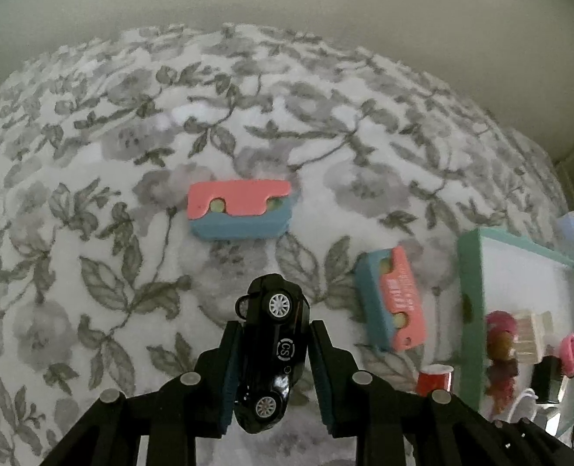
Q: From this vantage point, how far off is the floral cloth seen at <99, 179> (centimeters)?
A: I'd estimate 18.3 cm.
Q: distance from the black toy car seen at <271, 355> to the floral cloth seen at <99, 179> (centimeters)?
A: Estimated: 19.9 cm.
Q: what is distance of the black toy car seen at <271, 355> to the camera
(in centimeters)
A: Looks like 9.8 cm.
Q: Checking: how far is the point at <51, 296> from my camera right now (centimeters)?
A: Depth: 14.0 cm.
